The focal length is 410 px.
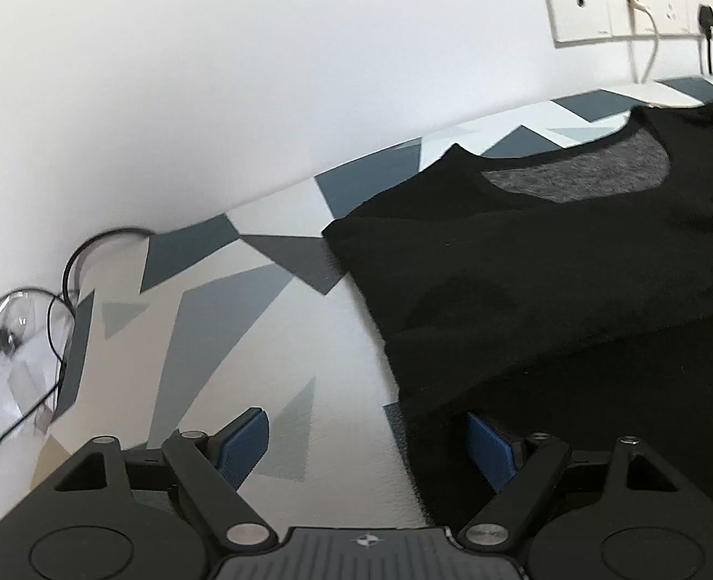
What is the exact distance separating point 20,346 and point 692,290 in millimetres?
634

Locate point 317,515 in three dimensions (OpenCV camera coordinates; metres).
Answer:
(-0.017, 0.094, 0.153)

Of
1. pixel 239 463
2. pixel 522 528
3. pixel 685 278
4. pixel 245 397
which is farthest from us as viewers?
pixel 245 397

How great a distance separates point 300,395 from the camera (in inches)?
7.97

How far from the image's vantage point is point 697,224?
0.172m

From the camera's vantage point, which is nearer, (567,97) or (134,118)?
(134,118)

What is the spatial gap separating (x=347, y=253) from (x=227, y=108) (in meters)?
0.200

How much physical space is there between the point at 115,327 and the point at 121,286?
0.053 m

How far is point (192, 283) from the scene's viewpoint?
1.049 feet

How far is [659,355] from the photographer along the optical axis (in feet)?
0.459

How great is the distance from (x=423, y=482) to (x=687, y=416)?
0.373 ft

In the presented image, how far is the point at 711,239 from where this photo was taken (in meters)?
0.163

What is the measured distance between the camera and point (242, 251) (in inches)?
12.82

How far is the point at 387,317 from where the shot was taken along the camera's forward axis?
205 mm

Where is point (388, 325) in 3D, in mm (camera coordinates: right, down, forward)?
(16, 17, 201)

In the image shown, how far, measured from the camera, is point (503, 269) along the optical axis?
191 millimetres

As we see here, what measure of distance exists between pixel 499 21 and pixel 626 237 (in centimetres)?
27.9

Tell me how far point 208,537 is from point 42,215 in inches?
17.37

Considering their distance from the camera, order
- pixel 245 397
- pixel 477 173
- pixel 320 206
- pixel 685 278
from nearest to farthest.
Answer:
pixel 685 278 → pixel 245 397 → pixel 477 173 → pixel 320 206

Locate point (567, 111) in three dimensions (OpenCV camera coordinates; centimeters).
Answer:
(20.9, -18.4, 34.4)

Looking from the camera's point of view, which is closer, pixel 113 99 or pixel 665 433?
pixel 665 433

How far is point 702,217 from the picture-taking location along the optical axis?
0.562ft

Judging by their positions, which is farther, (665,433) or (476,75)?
(476,75)
